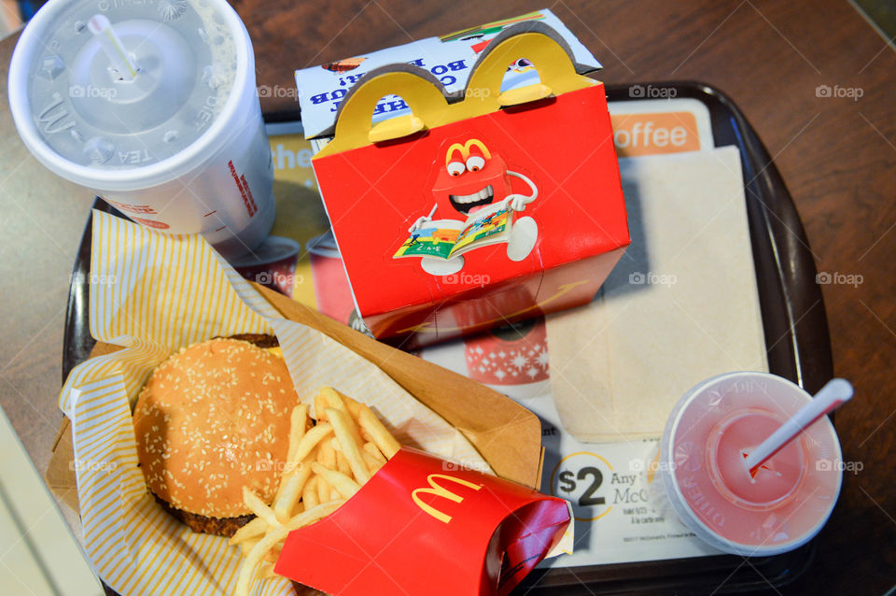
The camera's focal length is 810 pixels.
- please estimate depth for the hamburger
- 0.446 m.
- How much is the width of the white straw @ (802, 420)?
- 0.007 m.
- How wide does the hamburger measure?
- 0.110 m.
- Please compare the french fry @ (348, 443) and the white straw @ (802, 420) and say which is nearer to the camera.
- The white straw.
